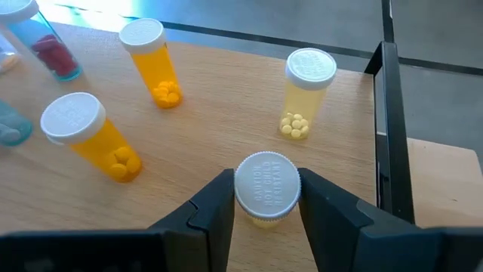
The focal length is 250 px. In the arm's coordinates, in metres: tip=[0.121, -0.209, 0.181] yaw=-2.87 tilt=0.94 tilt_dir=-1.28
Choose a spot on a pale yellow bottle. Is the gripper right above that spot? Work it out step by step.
Pale yellow bottle: pixel (266, 181)
Where the gripper would land: (270, 177)
Error right in the picture ≈ -0.002 m
Error up in the picture ≈ -0.007 m
Picture right, in the arm's axes = (cos(yaw), sin(yaw)) = (cos(-2.87), sin(-2.87)) = (-0.963, -0.268)
Picture up, in the arm's axes = (-sin(yaw), cos(yaw)) = (0.268, -0.963)
Move = error right × picture right + error up × picture up = -0.002 × (-0.963, -0.268) + (-0.007) × (0.268, -0.963) = (0.000, 0.007) m
Goal = tip + move = (0.121, -0.209) + (0.000, 0.007) = (0.121, -0.202) m
Distance to move = √(0.000² + 0.007²) = 0.007 m
Lined up (within 0.02 m)? 0.007 < 0.02, so yes
